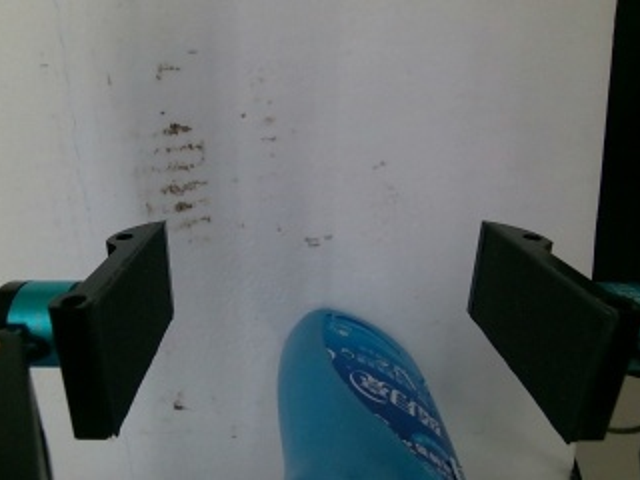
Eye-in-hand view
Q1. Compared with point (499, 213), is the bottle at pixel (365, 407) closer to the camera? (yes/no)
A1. Yes.

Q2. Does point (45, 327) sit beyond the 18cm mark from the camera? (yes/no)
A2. No.

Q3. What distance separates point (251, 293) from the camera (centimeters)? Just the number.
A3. 26.8

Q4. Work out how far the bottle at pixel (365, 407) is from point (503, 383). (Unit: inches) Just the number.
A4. 5.6

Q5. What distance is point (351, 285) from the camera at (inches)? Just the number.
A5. 10.5

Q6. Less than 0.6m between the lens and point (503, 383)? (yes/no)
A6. Yes.

